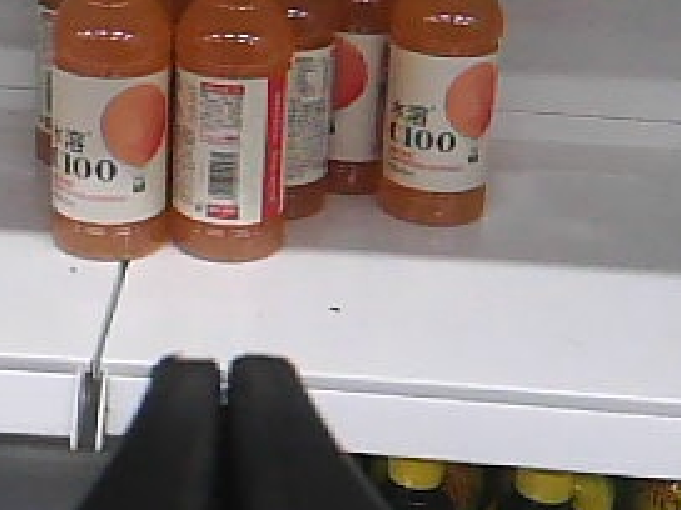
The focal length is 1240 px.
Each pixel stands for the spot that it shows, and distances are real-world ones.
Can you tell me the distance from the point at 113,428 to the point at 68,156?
153 mm

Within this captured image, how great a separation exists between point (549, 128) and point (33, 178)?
36.2 centimetres

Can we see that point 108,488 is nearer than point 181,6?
Yes

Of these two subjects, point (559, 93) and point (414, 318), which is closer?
point (414, 318)

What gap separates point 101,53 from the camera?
0.614 meters

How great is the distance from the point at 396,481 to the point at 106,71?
0.898ft

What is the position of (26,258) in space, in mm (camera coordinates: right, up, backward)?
(-168, -3, -655)

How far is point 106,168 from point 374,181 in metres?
0.190

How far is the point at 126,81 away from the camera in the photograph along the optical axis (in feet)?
2.028

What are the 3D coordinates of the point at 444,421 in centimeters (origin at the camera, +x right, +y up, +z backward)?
(4.6, -7.4, -57.5)

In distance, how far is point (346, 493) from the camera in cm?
9.3

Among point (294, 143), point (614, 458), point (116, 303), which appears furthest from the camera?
point (294, 143)

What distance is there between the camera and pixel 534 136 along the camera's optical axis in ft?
2.894

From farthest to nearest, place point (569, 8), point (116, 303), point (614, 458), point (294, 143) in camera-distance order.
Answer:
point (569, 8)
point (294, 143)
point (116, 303)
point (614, 458)

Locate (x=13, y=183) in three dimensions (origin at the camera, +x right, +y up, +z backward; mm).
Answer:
(-200, 43, -743)

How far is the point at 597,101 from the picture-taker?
878 mm

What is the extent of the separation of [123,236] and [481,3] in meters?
0.238

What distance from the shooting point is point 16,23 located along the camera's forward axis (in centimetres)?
84.1

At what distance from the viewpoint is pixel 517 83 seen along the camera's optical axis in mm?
876

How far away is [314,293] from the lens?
2.125 ft

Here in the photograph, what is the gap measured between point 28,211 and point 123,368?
7.00 inches

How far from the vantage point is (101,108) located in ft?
2.041

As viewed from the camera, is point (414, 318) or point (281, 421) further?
point (414, 318)
